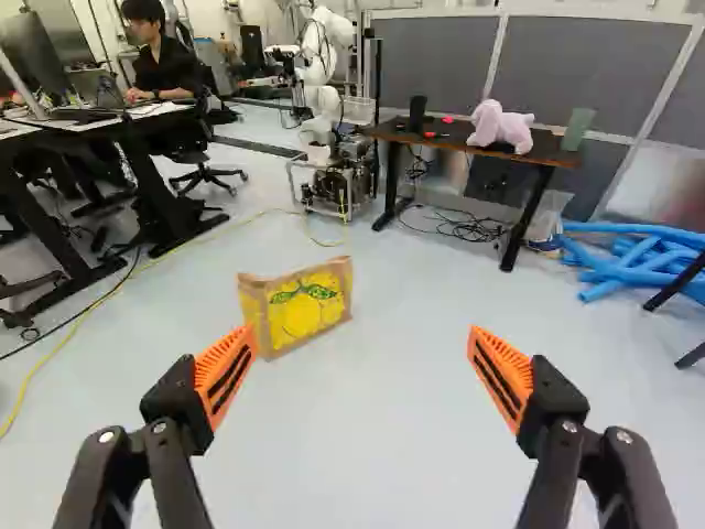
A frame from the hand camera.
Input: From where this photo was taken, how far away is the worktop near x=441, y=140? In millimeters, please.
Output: 1367
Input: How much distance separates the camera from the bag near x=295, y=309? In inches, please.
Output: 44.7
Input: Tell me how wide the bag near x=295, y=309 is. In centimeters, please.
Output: 45.5
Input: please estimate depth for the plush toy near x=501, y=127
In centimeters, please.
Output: 121.3
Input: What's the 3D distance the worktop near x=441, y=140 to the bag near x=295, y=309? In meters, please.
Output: 1.118
